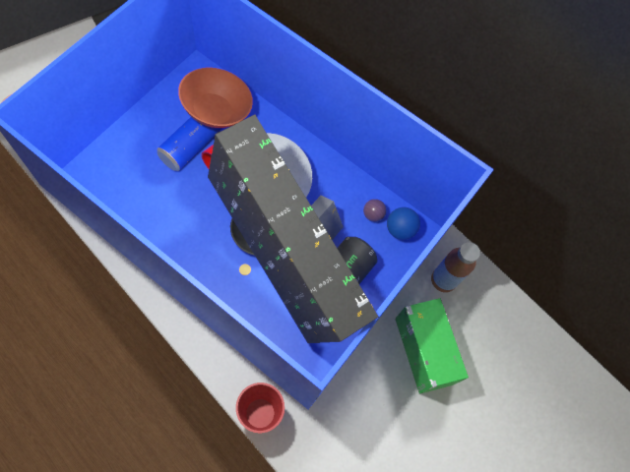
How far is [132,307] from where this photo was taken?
5.806 feet

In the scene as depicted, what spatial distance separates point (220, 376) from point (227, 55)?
1.892 feet

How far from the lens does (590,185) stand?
3.655ft

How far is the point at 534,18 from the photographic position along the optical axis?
97.3 centimetres

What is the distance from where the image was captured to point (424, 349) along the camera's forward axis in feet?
2.986

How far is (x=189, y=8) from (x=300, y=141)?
12.04 inches

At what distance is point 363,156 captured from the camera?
106.3 centimetres

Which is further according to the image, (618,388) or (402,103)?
(402,103)

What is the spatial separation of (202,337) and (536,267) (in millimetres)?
829

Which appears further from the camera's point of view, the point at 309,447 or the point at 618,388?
the point at 618,388

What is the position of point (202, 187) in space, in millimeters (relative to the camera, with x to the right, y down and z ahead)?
(-199, -86, 1060)

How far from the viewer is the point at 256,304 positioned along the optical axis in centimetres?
98.9

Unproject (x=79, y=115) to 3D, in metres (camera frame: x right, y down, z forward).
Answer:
(-0.394, -0.201, 0.996)

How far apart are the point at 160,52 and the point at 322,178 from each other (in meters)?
0.369

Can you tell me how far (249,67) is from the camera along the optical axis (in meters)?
1.087

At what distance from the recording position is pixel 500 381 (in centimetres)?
97.9

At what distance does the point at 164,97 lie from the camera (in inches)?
44.20

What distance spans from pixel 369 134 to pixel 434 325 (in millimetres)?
327

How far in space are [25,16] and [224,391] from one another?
2.348 ft

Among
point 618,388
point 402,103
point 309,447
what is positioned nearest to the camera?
point 309,447

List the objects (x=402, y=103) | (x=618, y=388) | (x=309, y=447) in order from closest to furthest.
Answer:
(x=309, y=447)
(x=618, y=388)
(x=402, y=103)

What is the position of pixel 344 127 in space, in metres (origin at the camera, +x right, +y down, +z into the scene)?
(0.049, -0.186, 1.032)
